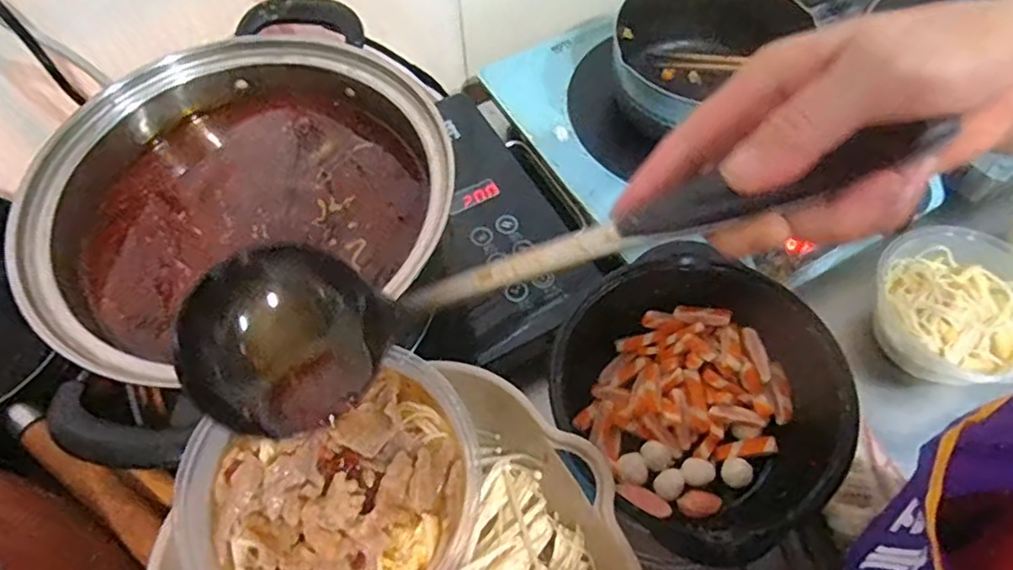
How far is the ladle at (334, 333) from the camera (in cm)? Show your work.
Edge pixels: (233, 432), (939, 119)
Real size: about 32.5 cm
Size in the image = sqrt((939 - 233)^2 + (432 - 119)^2) = 772 px
Focal length: about 630 px
Depth = focal length * real size / size in the image = 630 * 32.5 / 772 = 26.5 cm
